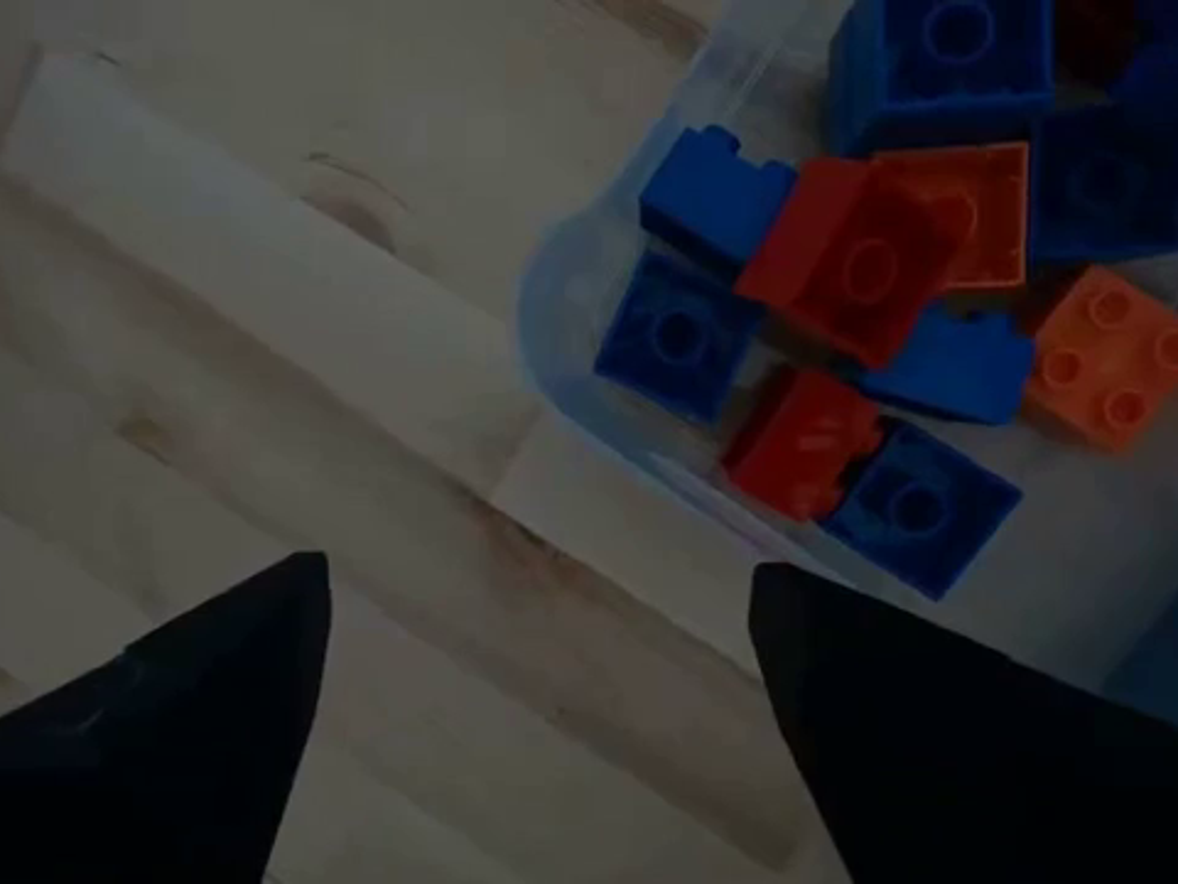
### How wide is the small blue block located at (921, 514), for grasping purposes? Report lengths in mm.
~34 millimetres

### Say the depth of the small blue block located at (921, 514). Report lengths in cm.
~19 centimetres

